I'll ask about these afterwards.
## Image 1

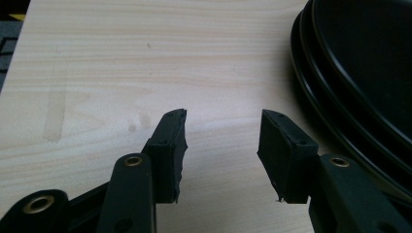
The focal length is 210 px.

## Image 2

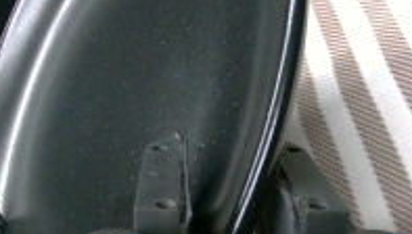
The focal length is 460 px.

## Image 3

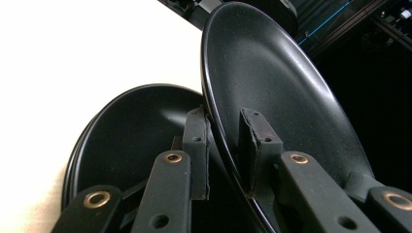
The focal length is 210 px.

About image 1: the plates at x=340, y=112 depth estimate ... 5 in
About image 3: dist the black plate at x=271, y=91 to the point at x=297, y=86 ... 2 in
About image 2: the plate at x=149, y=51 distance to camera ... 7 in
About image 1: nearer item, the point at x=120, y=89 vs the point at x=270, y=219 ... The point at x=270, y=219
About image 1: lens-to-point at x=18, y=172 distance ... 4 in
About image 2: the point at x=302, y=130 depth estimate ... 9 in
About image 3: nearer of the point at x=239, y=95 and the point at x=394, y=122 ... The point at x=239, y=95
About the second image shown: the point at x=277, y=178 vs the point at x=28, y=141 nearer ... The point at x=277, y=178
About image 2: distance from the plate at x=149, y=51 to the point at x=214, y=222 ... 4 in
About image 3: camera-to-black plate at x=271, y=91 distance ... 8 in
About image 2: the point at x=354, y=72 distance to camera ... 9 in
